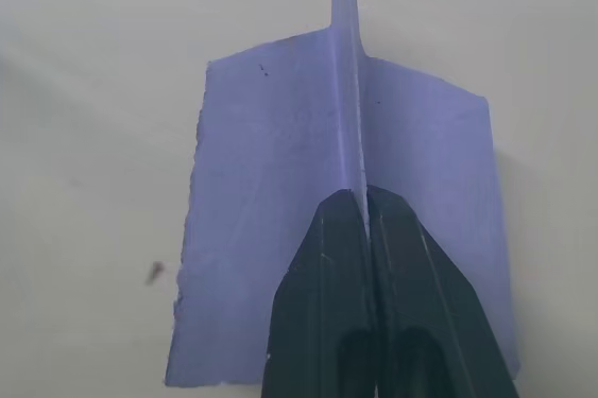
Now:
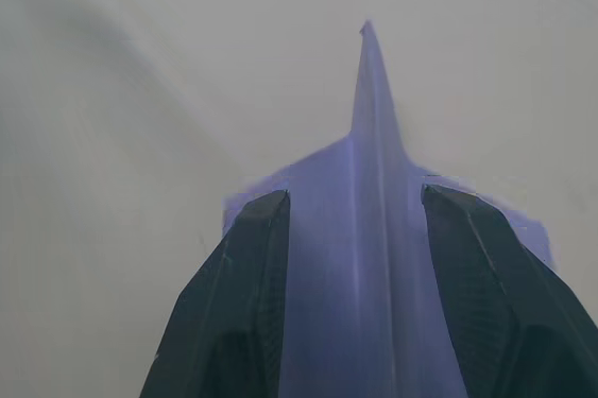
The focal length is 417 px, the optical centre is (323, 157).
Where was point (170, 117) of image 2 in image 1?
[39, 96]
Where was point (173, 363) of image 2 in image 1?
on the gripper
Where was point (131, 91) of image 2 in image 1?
[1, 86]
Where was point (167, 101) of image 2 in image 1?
[35, 85]
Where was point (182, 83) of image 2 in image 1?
[47, 68]
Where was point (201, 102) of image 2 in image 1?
[66, 77]
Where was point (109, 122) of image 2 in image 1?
out of view
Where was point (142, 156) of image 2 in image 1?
[18, 131]
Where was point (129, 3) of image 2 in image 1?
out of view
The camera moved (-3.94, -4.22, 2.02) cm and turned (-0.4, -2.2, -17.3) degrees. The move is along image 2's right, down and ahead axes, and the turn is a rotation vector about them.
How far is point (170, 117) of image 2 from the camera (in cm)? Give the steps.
In image 1: (39, 96)
Lens distortion: small
Without the rotation = (39, 96) rotated by (0.4, 2.2, 17.3) degrees = (92, 17)
Shift in y = 17 − 117 = -100 px
Pixels from centre = 17 − 157 = -140 px
Depth = (focal length × move down − pixels from centre × move ahead) ÷ shift = (417 × (-4.22) − (-140) × 2.02) ÷ (-100) = (-1759.74 − (-282.8)) ÷ (-100) = -1476.94 ÷ (-100) = 14.8 cm
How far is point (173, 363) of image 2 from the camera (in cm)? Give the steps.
In image 1: it moves with the camera, so can't triangulate
Estimated depth ≈ 5.5 cm
